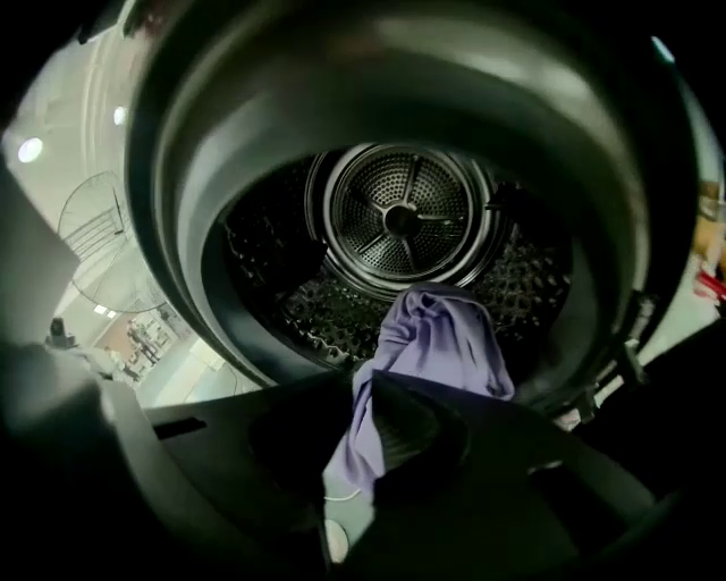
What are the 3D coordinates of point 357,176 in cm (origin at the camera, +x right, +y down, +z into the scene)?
(-0.9, -31.8, 43.6)

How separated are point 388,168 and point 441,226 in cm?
22.0

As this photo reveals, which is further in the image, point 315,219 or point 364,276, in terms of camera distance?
point 364,276

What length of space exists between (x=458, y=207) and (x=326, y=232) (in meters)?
0.407

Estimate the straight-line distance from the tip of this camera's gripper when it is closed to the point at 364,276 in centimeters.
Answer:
50.7

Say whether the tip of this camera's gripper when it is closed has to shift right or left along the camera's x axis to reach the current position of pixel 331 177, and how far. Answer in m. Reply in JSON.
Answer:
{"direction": "left", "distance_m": 0.078}

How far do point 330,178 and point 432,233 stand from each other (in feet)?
1.115

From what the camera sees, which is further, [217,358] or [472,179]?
[217,358]

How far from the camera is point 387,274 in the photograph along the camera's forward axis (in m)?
0.587

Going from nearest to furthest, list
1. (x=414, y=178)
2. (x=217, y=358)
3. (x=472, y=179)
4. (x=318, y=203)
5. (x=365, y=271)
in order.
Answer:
(x=472, y=179) < (x=414, y=178) < (x=318, y=203) < (x=365, y=271) < (x=217, y=358)

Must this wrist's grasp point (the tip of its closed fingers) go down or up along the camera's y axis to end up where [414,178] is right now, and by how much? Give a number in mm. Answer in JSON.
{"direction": "up", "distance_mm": 346}

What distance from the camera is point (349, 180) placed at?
17.61 inches

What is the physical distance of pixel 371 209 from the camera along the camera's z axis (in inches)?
19.01

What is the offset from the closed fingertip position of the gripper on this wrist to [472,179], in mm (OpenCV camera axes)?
(286, -324, 235)

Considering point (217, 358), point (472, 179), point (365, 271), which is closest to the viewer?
point (472, 179)

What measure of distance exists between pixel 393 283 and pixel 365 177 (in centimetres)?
34.8

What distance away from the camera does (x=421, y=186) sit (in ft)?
1.341

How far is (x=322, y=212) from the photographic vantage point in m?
0.507

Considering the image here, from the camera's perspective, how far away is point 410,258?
0.535m

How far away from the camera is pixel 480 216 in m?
0.384

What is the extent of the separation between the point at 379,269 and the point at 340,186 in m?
0.294

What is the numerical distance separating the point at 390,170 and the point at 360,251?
26.5 centimetres

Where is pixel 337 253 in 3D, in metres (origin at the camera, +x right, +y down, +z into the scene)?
(-0.082, -0.119, 0.579)

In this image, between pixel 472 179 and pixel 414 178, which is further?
pixel 414 178

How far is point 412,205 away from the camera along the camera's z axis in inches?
17.56

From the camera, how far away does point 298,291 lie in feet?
1.576

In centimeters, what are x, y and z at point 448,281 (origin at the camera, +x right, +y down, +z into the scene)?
(27.9, -2.0, 51.0)
